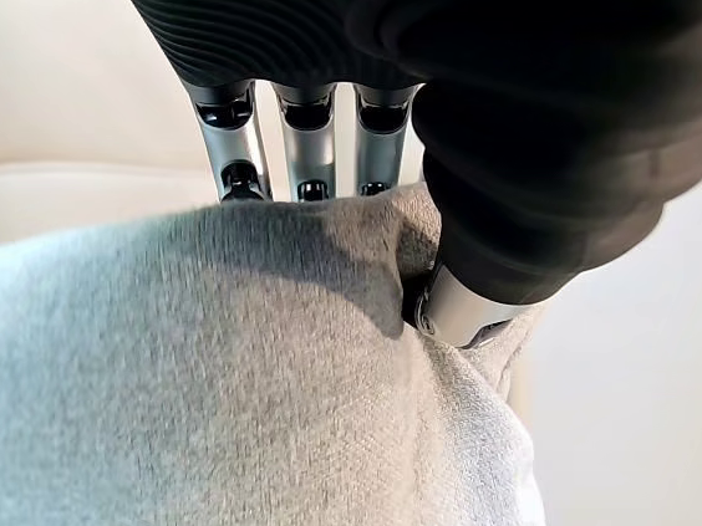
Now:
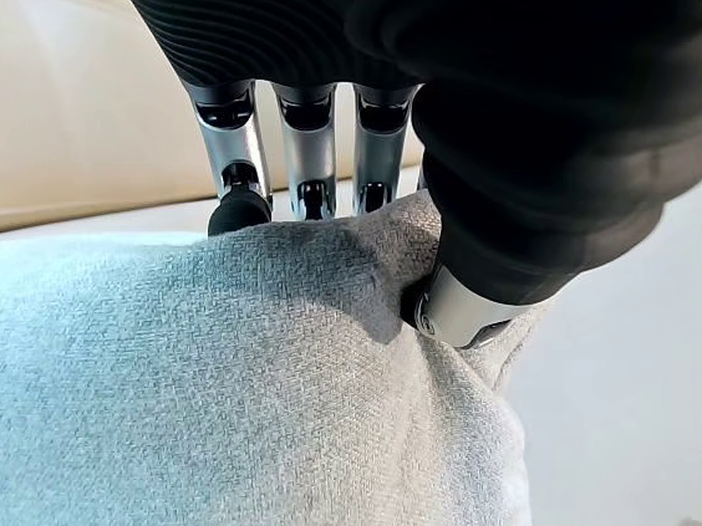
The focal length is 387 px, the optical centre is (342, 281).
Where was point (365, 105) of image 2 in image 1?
on the gripper
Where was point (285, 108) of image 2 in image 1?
on the gripper
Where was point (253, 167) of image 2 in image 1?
on the gripper
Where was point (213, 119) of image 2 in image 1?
on the gripper
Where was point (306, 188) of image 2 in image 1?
on the gripper
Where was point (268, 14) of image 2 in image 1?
on the gripper
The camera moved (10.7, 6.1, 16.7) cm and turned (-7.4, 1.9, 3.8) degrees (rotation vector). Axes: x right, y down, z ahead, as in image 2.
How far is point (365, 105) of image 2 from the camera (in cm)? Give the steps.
Same point in image 1: it moves with the camera, so can't triangulate
Estimated depth ≈ 11.7 cm
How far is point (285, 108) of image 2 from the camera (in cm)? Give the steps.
Same point in image 1: it moves with the camera, so can't triangulate
Estimated depth ≈ 12.8 cm
